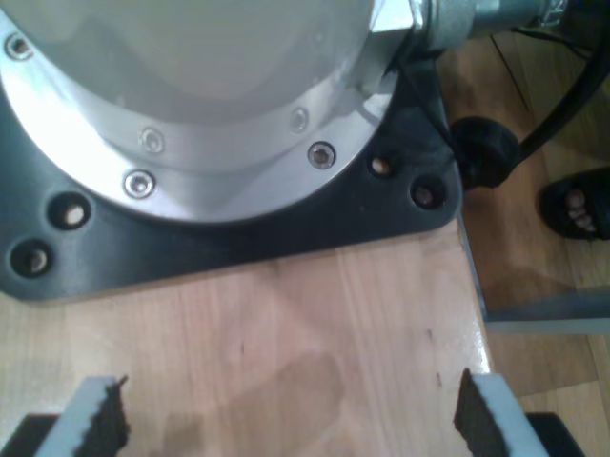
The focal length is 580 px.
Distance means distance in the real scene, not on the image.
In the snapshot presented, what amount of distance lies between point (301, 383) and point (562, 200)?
1.020 meters

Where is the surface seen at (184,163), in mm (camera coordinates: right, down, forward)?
(-25, -15, 122)

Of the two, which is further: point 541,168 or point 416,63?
point 541,168

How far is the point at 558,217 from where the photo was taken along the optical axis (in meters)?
1.089

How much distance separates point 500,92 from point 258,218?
42.64 inches

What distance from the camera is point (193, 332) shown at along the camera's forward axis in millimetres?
181

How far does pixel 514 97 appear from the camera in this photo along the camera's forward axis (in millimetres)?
1142

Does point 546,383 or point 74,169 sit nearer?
point 74,169

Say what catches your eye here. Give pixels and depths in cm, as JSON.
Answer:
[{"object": "black base plate", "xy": [400, 204], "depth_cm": 19.1}]

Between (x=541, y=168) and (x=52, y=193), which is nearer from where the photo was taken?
(x=52, y=193)

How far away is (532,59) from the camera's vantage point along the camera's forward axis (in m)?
1.154

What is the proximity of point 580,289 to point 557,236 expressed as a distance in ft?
0.352

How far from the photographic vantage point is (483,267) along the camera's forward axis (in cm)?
107.6

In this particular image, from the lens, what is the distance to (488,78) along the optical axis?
3.739 ft

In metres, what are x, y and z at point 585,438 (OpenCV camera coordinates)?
(0.491, 0.361, 1.030)

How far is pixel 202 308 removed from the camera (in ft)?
0.599

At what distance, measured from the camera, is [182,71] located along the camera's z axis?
0.275 ft

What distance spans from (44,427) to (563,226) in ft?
3.639
